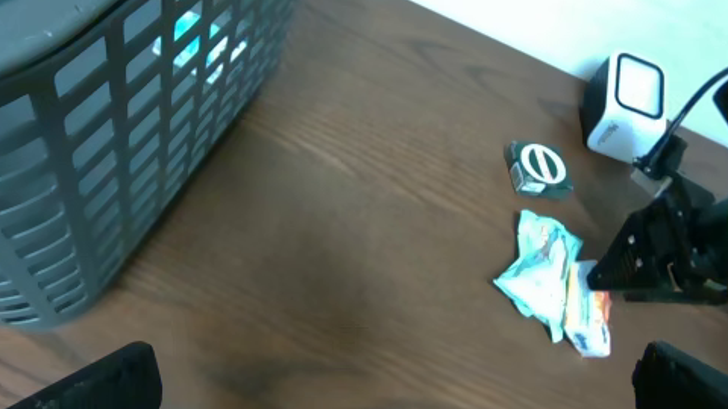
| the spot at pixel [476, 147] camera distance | 0.564 metres |
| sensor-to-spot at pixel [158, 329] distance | 0.364 metres |
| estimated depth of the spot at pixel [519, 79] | 0.664 metres |
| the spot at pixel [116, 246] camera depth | 0.310 metres |
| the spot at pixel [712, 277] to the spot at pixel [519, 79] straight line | 0.396 metres |
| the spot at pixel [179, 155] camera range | 0.337 metres |
